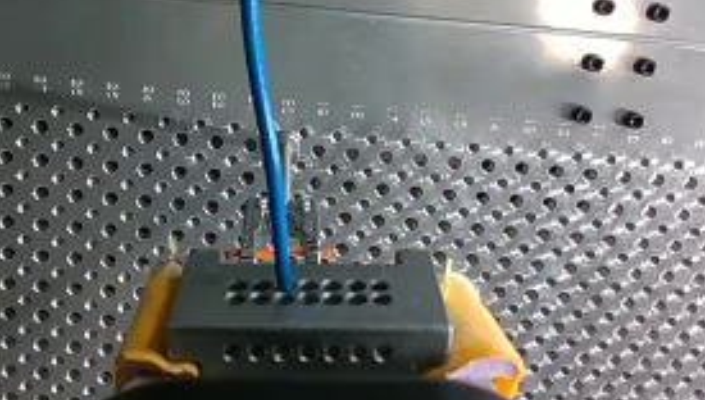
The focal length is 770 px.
* **distance camera to pixel column 337, row 165:** 45.1 centimetres.
* **pixel column 108, row 339 z distance from camera:** 47.5 centimetres.
* **pixel column 342, row 139 distance to camera:** 44.6 centimetres.
* **Euclidean pixel column 337, row 165–pixel column 593, row 103:** 15.0 centimetres.
* **pixel column 667, row 108 distance to camera:** 45.6 centimetres.
* **pixel column 585, row 121 range from camera:** 44.9 centimetres.
